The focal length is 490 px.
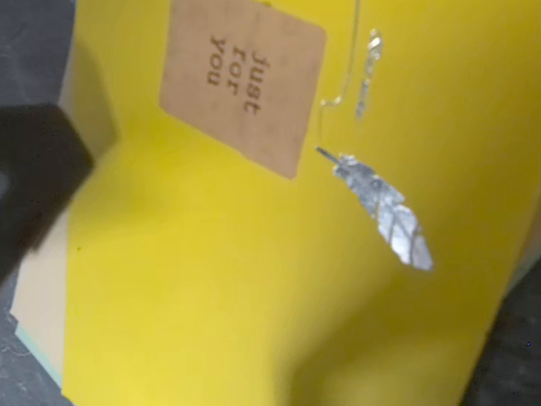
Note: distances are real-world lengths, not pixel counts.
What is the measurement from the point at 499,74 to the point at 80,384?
0.498 ft

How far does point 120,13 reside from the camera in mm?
117

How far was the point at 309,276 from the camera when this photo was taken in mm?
100

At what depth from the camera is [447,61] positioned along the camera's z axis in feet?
0.242

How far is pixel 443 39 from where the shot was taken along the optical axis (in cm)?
7.3

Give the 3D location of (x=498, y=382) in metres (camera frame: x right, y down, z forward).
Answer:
(0.042, 0.030, 0.083)

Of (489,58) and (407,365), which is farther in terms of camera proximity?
(407,365)

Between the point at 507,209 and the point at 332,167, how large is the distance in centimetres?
3.2

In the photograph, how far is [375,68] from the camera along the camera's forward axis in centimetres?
8.1

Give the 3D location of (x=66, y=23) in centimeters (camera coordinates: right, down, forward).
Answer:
(-4.7, -4.1, 13.2)

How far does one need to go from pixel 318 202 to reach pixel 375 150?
1.6cm

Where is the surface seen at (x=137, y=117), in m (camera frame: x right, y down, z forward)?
(-0.029, -0.018, 0.120)

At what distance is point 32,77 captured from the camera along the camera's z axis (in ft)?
0.478

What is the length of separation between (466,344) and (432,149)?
0.034 m

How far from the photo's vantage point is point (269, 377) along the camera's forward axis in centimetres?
11.3

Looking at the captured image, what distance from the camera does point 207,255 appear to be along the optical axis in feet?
0.381

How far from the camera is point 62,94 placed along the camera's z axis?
13.9cm

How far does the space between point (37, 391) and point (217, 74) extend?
0.460ft
